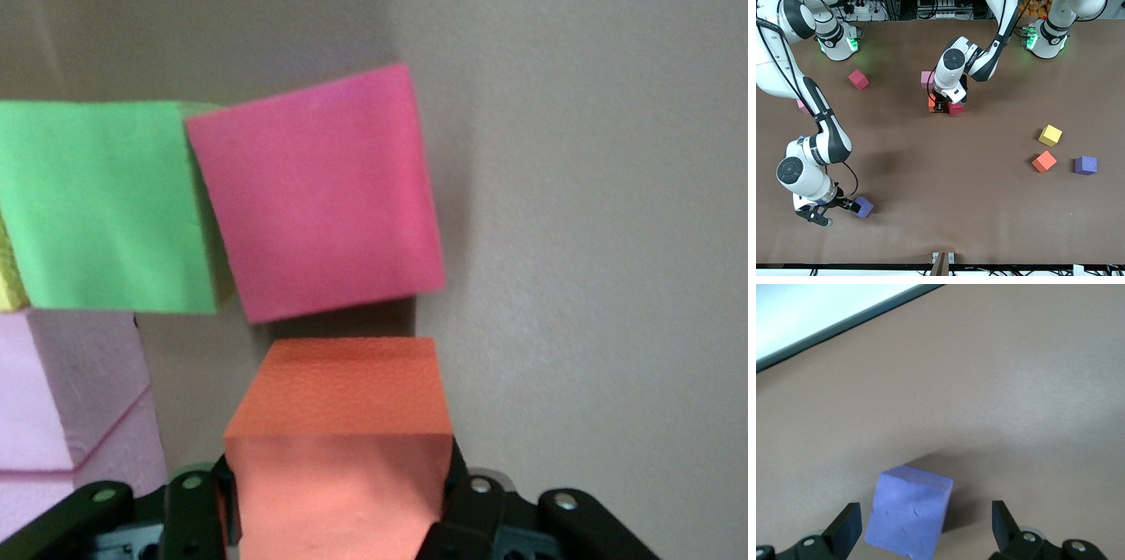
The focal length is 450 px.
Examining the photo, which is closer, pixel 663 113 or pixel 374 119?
pixel 374 119

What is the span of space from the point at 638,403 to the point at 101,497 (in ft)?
0.654

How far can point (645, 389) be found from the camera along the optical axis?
19.3 cm

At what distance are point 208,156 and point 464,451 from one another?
0.551ft

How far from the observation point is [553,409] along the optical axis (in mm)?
200

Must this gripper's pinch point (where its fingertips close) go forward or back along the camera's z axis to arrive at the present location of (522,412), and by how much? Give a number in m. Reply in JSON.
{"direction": "forward", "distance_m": 0.037}

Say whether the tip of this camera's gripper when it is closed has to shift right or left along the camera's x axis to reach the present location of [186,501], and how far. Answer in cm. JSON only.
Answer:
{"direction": "left", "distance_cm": 3.5}

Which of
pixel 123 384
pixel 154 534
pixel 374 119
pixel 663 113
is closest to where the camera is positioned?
pixel 154 534

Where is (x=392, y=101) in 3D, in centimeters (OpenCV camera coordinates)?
(0.4, -4.5, 10.9)

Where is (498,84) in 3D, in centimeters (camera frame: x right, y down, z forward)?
(4.3, -7.1, 15.9)

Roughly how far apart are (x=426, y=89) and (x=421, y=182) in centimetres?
6.4

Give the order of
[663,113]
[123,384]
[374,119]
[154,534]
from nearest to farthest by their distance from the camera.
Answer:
[154,534] → [374,119] → [663,113] → [123,384]

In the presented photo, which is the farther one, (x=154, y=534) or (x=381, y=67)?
(x=381, y=67)

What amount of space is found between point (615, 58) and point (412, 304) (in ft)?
0.373

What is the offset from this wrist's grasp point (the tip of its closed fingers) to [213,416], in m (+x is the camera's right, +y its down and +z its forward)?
(-0.069, 0.001, 0.054)

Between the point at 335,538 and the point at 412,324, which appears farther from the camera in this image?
the point at 412,324

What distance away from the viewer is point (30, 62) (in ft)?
0.560

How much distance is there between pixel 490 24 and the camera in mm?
153

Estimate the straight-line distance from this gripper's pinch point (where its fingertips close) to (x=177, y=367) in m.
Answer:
0.098

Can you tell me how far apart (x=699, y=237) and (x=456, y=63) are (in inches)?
4.41

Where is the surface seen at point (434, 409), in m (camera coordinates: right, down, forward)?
(0.015, 0.034, 0.123)

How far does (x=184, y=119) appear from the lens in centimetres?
11.7

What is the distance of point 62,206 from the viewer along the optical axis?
4.95 inches

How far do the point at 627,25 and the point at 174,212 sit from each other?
0.513 ft

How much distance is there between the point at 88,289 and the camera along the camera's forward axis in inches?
5.26

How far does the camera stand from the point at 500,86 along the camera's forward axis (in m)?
0.159

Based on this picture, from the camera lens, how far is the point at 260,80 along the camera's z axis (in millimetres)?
165
